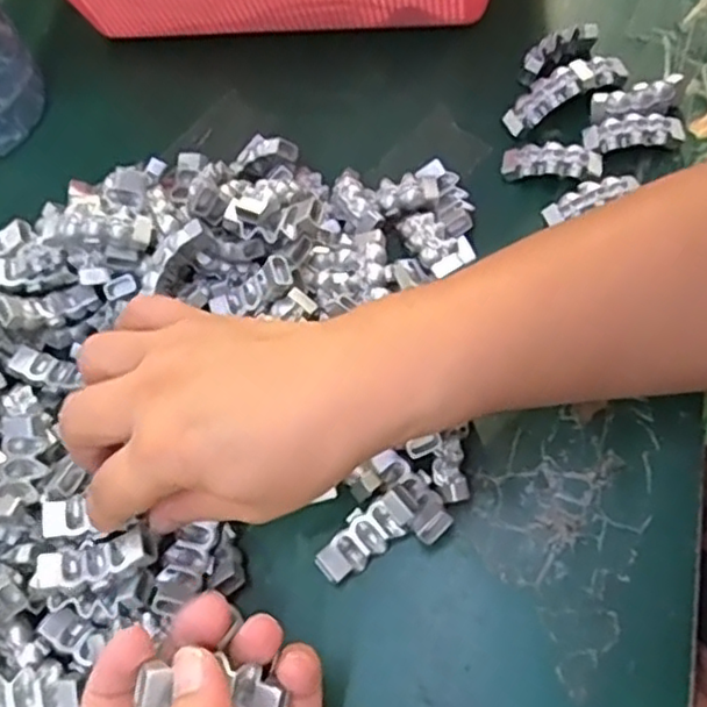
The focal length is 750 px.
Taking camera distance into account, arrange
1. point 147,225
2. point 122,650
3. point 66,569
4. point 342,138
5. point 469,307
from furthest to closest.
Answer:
1. point 342,138
2. point 147,225
3. point 66,569
4. point 469,307
5. point 122,650

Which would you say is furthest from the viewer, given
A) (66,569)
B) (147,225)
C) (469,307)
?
(147,225)

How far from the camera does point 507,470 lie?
323 mm

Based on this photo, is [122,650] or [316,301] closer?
[122,650]

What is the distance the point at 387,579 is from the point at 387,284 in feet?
0.431

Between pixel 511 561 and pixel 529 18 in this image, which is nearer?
pixel 511 561

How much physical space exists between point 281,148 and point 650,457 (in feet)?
0.756

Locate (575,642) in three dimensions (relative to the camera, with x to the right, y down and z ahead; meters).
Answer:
(0.086, 0.112, 0.290)

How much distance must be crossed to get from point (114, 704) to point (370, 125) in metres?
0.312

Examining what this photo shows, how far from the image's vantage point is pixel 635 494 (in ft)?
1.023

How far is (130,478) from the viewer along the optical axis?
257 mm

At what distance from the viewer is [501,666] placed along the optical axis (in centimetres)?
29.1

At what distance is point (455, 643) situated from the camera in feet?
0.976

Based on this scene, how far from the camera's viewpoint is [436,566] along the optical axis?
311 millimetres

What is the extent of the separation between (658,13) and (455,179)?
0.539 feet

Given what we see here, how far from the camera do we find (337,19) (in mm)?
435

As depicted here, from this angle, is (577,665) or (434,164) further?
(434,164)

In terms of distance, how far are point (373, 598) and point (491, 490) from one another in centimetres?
6.7

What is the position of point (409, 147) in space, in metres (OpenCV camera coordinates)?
(0.031, -0.113, 0.408)

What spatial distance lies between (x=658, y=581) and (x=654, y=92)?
9.52 inches

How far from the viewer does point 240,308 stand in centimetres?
35.3

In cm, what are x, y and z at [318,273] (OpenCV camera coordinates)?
(-1.7, -3.9, 36.6)

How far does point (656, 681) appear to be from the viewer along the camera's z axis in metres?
0.280
